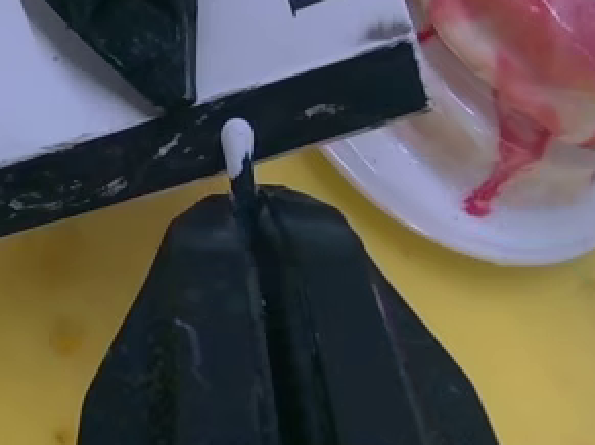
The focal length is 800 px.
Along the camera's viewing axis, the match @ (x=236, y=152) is 0.108 meters out.
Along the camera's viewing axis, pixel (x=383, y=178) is 0.209 meters out.
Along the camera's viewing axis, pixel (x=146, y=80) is 0.104 meters out.
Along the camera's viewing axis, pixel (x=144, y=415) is 0.065 meters out.
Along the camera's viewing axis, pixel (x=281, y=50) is 0.109 meters out.
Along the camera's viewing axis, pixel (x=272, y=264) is 0.083 meters out.
